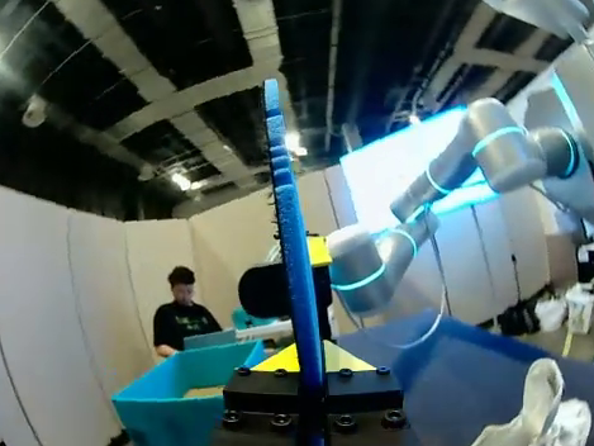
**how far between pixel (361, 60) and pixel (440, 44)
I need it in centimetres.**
141 cm

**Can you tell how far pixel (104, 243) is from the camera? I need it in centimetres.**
196 cm

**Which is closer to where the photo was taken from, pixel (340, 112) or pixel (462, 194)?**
pixel (462, 194)

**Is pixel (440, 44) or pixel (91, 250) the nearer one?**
pixel (91, 250)

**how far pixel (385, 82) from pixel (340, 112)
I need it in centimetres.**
105 cm

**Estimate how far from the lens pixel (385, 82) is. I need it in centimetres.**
412 cm

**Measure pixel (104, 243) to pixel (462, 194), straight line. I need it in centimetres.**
286 cm

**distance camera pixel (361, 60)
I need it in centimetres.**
361 cm

